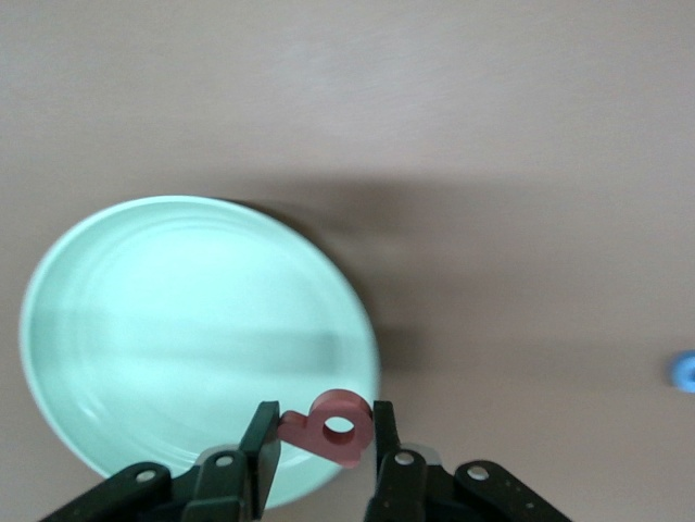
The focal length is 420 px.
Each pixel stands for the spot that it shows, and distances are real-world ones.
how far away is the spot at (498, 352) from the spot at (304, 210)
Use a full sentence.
The actual distance between the spot at (304, 210) and the spot at (498, 352) is close to 5.6 inches.

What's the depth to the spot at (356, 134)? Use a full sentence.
From the lens, the spot at (356, 134) is about 8.6 inches away.

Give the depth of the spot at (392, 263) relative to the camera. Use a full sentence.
The camera's distance to the spot at (392, 263) comes out to 9.3 inches.

